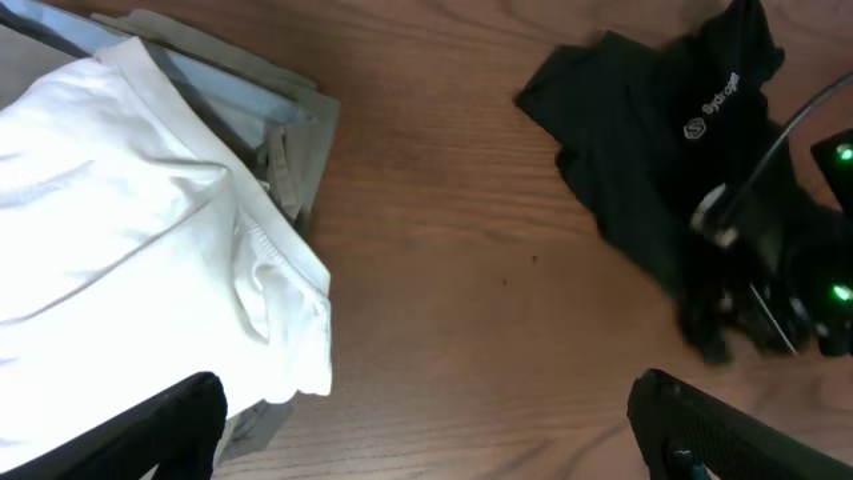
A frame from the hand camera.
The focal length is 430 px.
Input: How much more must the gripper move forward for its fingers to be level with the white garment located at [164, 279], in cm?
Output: Approx. 11.9 cm
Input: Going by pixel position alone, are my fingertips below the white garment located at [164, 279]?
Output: Yes
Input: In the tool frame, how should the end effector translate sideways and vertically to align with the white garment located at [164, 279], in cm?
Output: Left: 13.7 cm / down: 4.3 cm
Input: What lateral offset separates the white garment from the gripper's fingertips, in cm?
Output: Left: 13.7 cm
